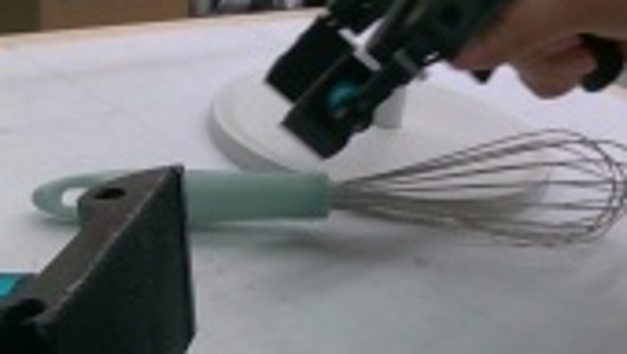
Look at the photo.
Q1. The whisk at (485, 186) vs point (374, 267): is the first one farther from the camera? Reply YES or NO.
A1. YES

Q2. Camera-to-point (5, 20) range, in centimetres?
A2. 196.2 centimetres

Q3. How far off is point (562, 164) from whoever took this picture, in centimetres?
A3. 50.3 centimetres

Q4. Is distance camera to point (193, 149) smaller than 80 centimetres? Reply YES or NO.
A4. YES

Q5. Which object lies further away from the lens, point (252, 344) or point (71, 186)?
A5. Point (71, 186)

